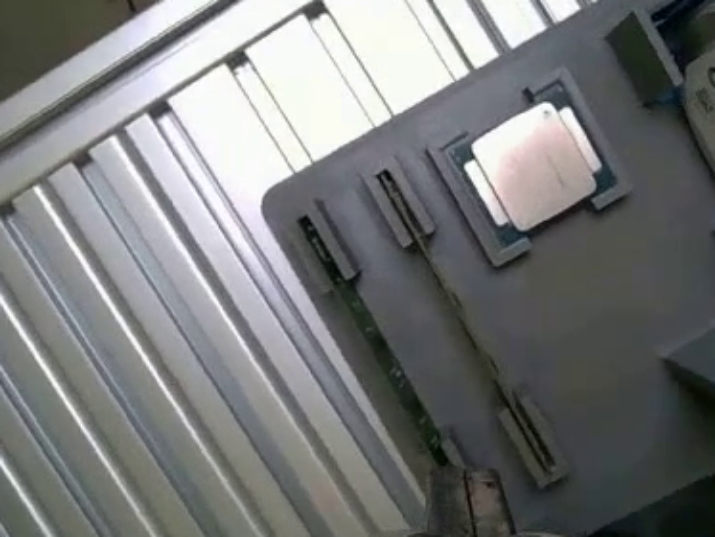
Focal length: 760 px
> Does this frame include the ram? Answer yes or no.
Yes
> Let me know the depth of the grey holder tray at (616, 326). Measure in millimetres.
Approx. 312 millimetres
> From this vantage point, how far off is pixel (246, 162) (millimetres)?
Approx. 327 millimetres
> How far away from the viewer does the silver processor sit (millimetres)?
Approx. 298 millimetres
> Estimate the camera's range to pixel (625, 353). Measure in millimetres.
Approx. 312 millimetres
